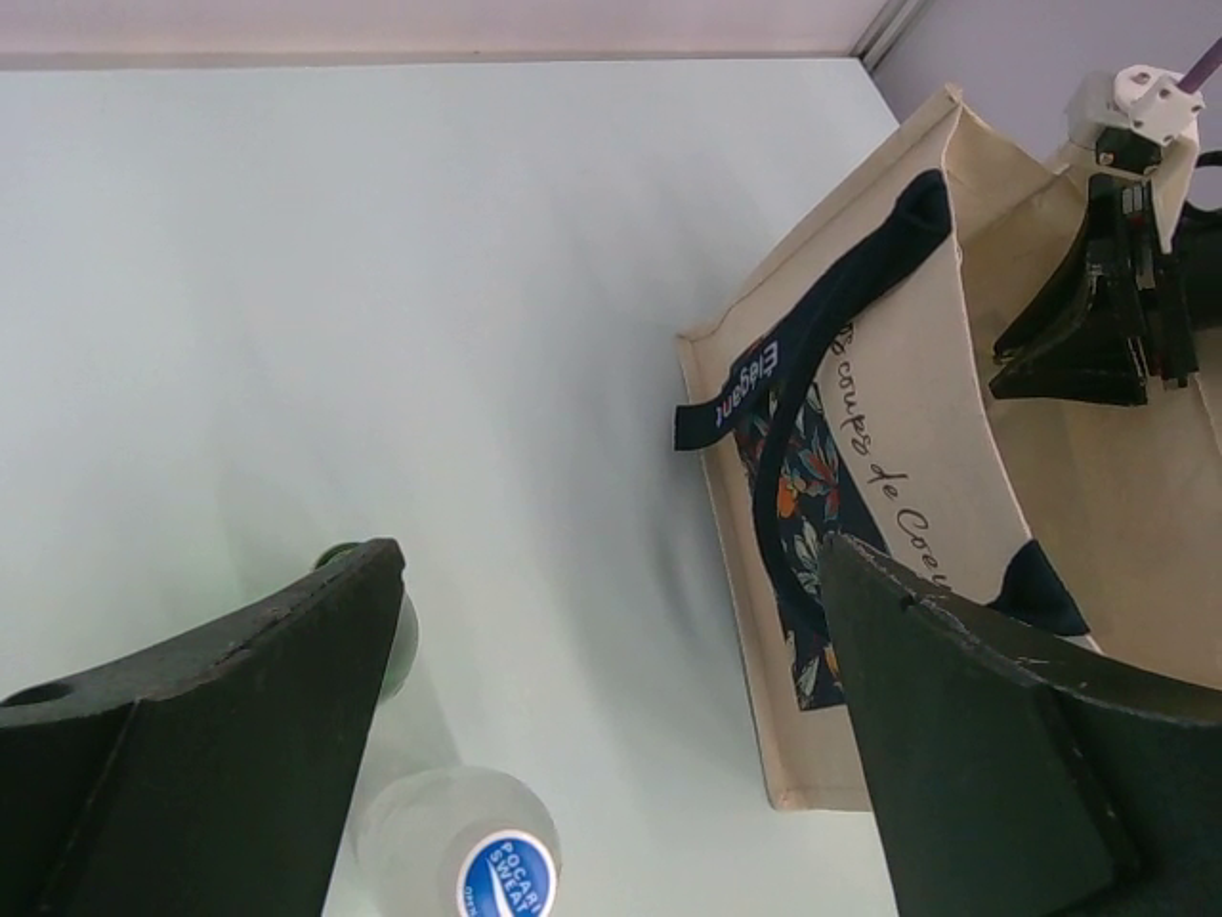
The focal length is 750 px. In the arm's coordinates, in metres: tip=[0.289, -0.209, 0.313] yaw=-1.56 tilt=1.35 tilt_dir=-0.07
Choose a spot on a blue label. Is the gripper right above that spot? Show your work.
Blue label: pixel (506, 879)
Spot straight below the gripper: (425, 726)
Offset right in the image ≈ 0.006 m
Offset up in the image ≈ -0.063 m
Image right, in the arm's axes = (cos(yaw), sin(yaw)) = (cos(-1.56), sin(-1.56)) = (0.011, -1.000)
Image up, in the arm's axes = (-sin(yaw), cos(yaw)) = (1.000, 0.011)
Move = offset right * image right + offset up * image up = 0.006 * (0.011, -1.000) + (-0.063) * (1.000, 0.011) = (-0.063, -0.007) m
New position = tip + move = (0.289, -0.209) + (-0.063, -0.007) = (0.226, -0.216) m
Length of the move = sqrt((-0.063)^2 + (-0.007)^2) = 0.063 m
Lined up (within 0.02 m)? 0.063 >= 0.02, so no
